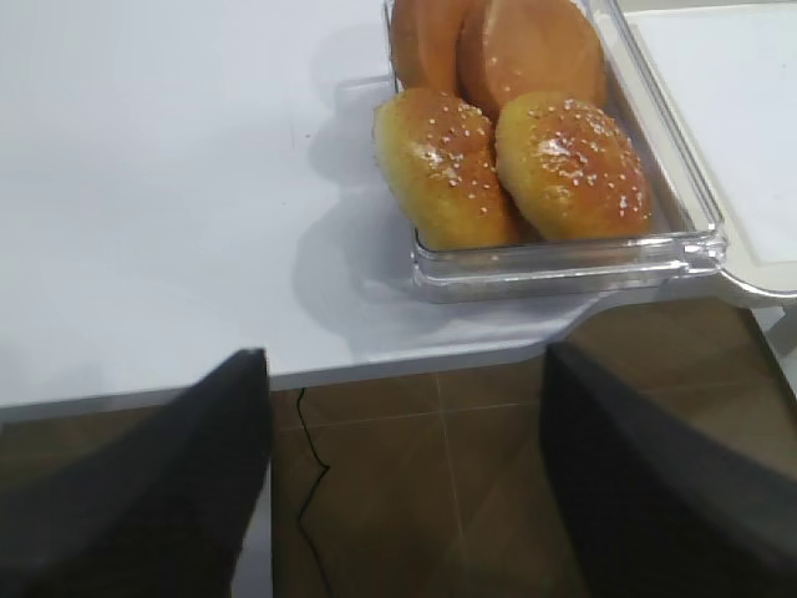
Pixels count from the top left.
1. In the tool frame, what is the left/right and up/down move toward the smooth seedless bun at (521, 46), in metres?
Right by 0.064 m, up by 0.062 m
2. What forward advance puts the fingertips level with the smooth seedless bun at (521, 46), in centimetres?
23.6 cm
